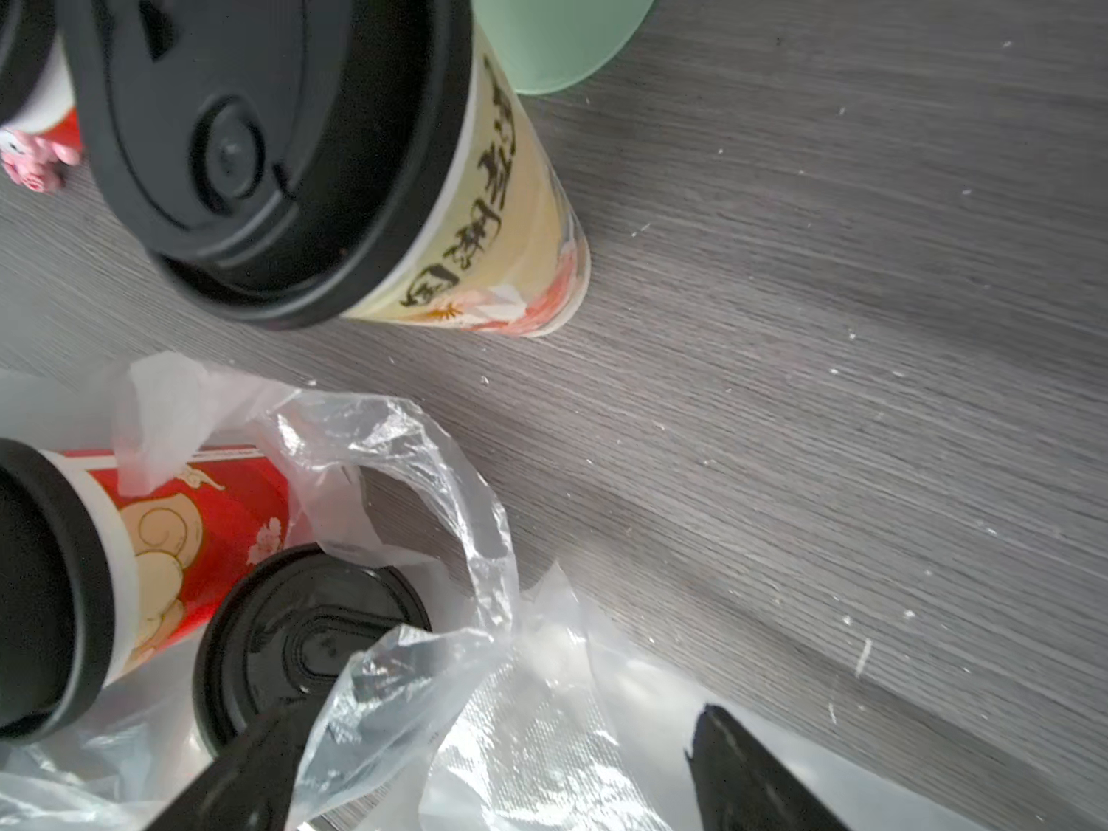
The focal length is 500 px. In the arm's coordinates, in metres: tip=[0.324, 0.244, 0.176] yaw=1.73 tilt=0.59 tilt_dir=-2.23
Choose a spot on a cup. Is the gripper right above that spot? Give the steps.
Cup: pixel (23, 579)
Spot straight below the gripper: (642, 544)
Gap right in the image ≈ -0.134 m
Gap up in the image ≈ 0.014 m (measured in the arm's xy plane; from this camera angle, the point appears below the landing spot)
Image right, in the arm's axes = (cos(yaw), sin(yaw)) = (cos(1.73), sin(1.73)) = (-0.159, 0.987)
Image up, in the arm's axes = (-sin(yaw), cos(yaw)) = (-0.987, -0.159)
Move = gap right × image right + gap up × image up = -0.134 × (-0.159, 0.987) + 0.014 × (-0.987, -0.159) = (0.007, -0.134) m
Goal = tip + move = (0.324, 0.244) + (0.007, -0.134) = (0.331, 0.110) m
Distance to move = √(0.007² + (-0.134)²) = 0.134 m
Lined up (within 0.02 m)? 0.134 ≥ 0.02, so no
